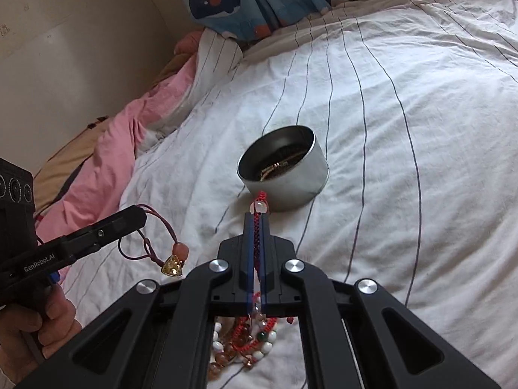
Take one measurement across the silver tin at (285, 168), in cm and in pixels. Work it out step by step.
Physical span ≈ 8.9 cm
Edge pixels: (250, 193), (319, 145)
Span in pixels = √((319 − 250)² + (193 − 145)²) = 84 px
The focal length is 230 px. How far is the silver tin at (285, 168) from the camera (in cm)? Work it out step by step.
Depth = focal length × physical span / span in pixels = 230 × 8.9 / 84 = 24.4 cm
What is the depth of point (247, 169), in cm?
28.8
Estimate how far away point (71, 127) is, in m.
0.707
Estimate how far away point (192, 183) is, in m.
0.342
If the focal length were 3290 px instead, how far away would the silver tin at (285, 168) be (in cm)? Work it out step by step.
Depth = focal length × physical span / span in pixels = 3290 × 8.9 / 84 = 348.6 cm
